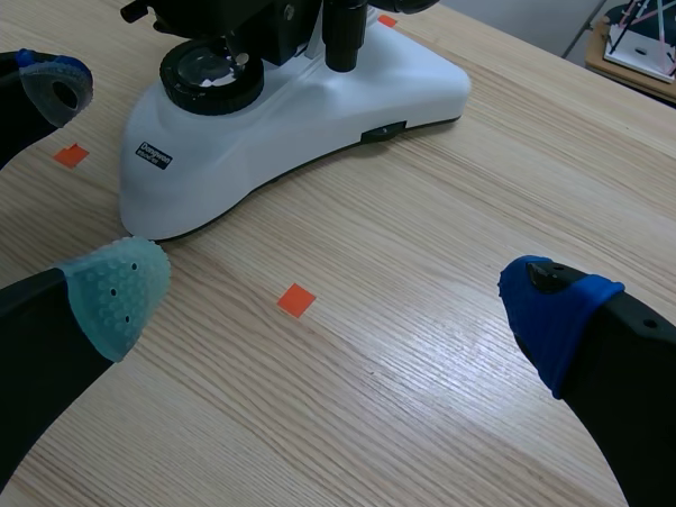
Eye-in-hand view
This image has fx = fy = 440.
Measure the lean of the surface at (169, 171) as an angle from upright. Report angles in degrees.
About 69 deg
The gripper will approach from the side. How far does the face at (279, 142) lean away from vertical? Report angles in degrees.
About 2 deg
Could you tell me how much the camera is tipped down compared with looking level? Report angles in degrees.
About 61 deg
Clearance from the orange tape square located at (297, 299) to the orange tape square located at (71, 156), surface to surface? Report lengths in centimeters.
About 19.7cm
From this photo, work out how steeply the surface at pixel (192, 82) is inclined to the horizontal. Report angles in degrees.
About 3 deg
